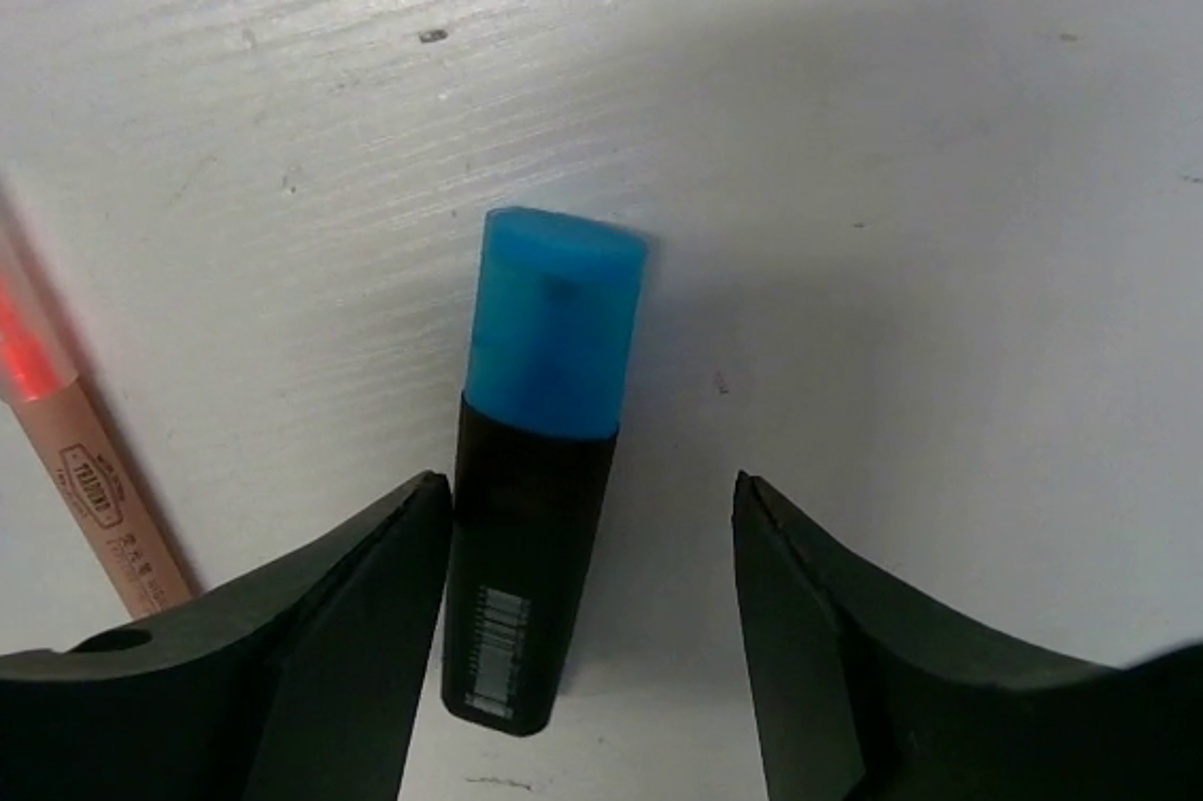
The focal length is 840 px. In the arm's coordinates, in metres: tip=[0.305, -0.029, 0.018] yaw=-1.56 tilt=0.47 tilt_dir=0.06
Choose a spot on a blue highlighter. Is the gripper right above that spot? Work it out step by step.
Blue highlighter: at (545, 415)
Where the gripper would land: (590, 495)
Gap right in the picture: about -0.007 m
Gap up in the picture: about 0.019 m
Picture right, in the arm's axes = (cos(yaw), sin(yaw)) = (cos(-1.56), sin(-1.56)) = (0.011, -1.000)
Picture up, in the arm's axes = (-sin(yaw), cos(yaw)) = (1.000, 0.011)
Move = gap right * picture right + gap up * picture up = -0.007 * (0.011, -1.000) + 0.019 * (1.000, 0.011) = (0.019, 0.007) m
New position = tip + move = (0.305, -0.029) + (0.019, 0.007) = (0.324, -0.022) m
Distance to move = sqrt(0.019^2 + 0.007^2) = 0.02025 m
Lined up (within 0.02 m)? 0.02025 >= 0.02, so no
